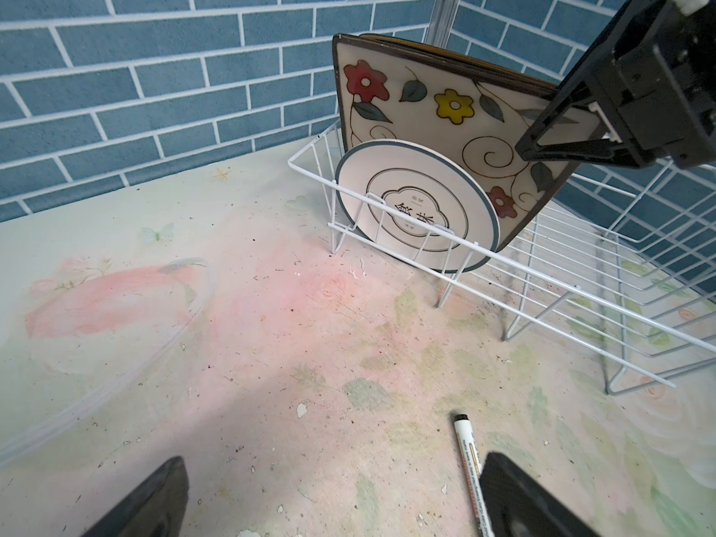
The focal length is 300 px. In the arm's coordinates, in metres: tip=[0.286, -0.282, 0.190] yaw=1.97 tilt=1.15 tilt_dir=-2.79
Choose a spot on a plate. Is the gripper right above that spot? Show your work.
Plate: at (421, 183)
Going straight down, the gripper lands at: (305, 521)
Gap right in the picture ≈ 0.093 m
Gap up in the picture ≈ 0.233 m
Picture right, in the arm's axes = (cos(yaw), sin(yaw)) = (cos(1.97), sin(1.97)) = (-0.389, 0.921)
Picture up, in the arm's axes = (-sin(yaw), cos(yaw)) = (-0.921, -0.389)
Move = gap right · picture right + gap up · picture up = 0.093 · (-0.389, 0.921) + 0.233 · (-0.921, -0.389) = (-0.251, -0.005) m
Goal = tip + move = (0.286, -0.282) + (-0.251, -0.005) = (0.035, -0.287) m
Distance to move = √((-0.251)² + (-0.005)²) = 0.251 m
Lined up (within 0.02 m)? 0.251 ≥ 0.02, so no
